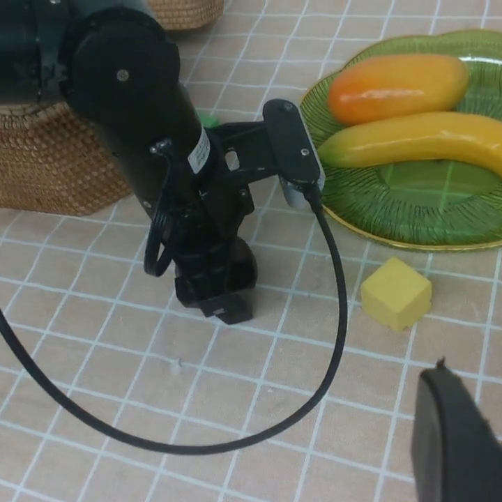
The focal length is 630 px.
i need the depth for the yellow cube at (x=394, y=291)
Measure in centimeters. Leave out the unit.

44.0

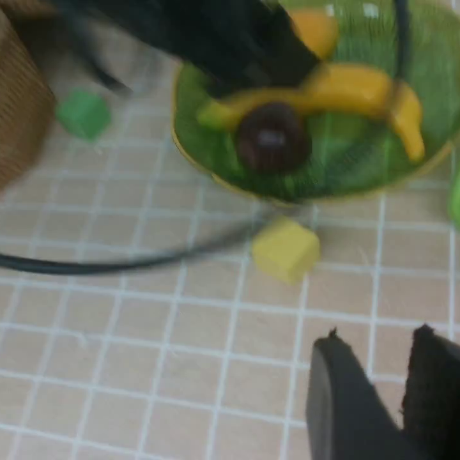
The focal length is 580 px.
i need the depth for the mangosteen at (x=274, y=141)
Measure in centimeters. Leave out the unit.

44.0

